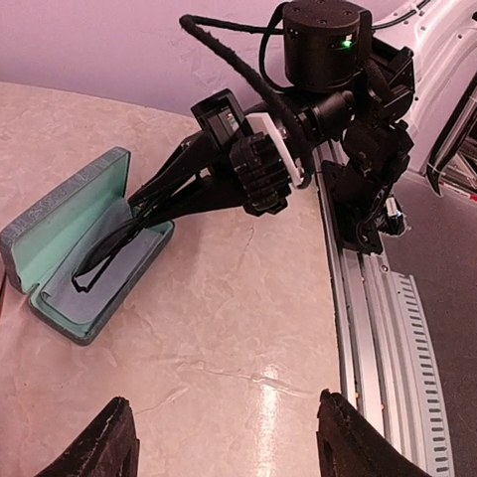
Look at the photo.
Robot self-check: advance 400 mm in gripper direction; still short of the case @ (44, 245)? True or false?
Answer:
False
Is the case on the gripper's right or left side?
Answer:
Left
